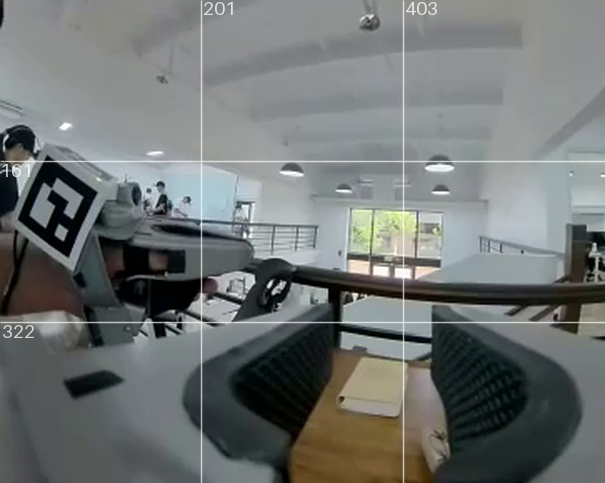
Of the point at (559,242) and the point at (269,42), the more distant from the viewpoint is the point at (269,42).
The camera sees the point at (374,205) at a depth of 5.86 m.
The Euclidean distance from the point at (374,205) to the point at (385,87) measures 2.90 m.
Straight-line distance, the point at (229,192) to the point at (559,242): 6.29 m.
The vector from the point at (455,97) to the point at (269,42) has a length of 3.27 m.
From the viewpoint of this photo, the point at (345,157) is 5.88 m away.
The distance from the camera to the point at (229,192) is 5.98 m.
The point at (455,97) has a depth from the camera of 3.31 m.
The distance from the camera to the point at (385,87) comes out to 3.63 m.
